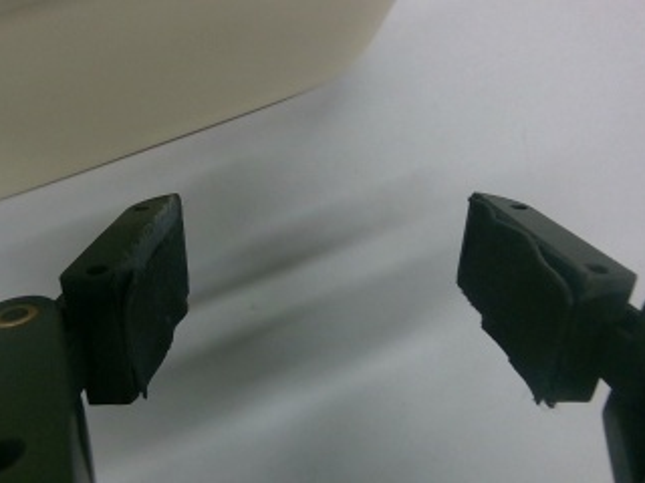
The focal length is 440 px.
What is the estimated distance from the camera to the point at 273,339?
0.132 m

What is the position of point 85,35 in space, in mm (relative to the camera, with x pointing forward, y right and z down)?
(71, -40, -35)

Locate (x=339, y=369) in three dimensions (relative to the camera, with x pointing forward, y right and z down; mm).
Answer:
(135, 5, 39)

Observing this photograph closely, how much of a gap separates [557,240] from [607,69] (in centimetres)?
11.6

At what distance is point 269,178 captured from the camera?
13.7cm

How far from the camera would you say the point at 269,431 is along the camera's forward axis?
0.421ft

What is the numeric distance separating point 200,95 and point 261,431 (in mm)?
97

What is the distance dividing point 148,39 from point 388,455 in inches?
4.98

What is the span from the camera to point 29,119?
0.088 metres

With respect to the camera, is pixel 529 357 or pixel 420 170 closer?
pixel 529 357

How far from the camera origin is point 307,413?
0.430 feet

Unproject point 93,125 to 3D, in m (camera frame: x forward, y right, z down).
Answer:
(0.102, -0.056, -0.028)

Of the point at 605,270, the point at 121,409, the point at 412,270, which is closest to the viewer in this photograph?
the point at 605,270

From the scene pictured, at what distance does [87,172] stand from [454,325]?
4.87 inches

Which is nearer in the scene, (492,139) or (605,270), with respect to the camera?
(605,270)

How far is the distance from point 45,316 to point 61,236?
0.067m

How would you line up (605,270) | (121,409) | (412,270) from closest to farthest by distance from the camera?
1. (605,270)
2. (121,409)
3. (412,270)

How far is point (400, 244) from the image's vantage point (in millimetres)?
142

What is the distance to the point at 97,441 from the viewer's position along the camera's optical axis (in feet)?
0.387

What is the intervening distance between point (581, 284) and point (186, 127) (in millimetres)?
107

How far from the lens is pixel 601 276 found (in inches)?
2.95

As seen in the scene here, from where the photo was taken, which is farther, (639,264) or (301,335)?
(639,264)

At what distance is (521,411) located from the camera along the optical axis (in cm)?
14.1
